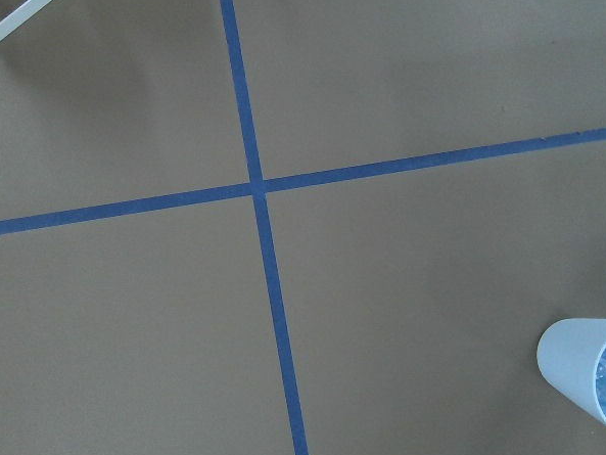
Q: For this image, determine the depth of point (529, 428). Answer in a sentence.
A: Point (529, 428) sits about 0.371 m away.
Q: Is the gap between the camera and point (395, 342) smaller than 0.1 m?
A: no
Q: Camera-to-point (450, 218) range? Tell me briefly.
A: Roughly 0.375 m.
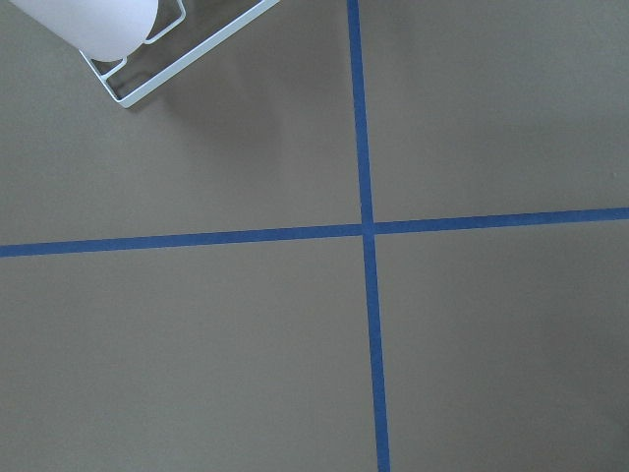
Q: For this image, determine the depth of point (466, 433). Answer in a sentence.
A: Point (466, 433) sits about 0.368 m away.
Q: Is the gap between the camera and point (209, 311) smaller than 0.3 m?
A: no
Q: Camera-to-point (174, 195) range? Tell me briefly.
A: Roughly 0.393 m.
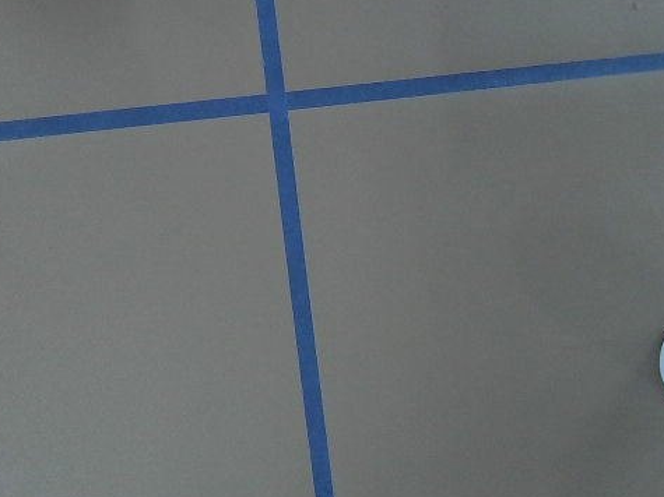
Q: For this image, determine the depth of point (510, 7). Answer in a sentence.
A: Point (510, 7) sits about 0.353 m away.
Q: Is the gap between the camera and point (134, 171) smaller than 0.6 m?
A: yes
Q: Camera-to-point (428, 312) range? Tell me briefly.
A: Roughly 0.359 m.
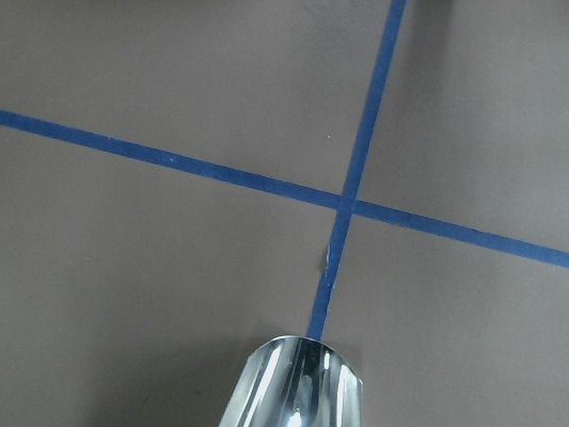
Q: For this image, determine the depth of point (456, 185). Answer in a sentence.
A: Point (456, 185) sits about 0.326 m away.
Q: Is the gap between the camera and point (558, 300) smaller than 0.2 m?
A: no
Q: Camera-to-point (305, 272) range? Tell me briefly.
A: Roughly 0.322 m.
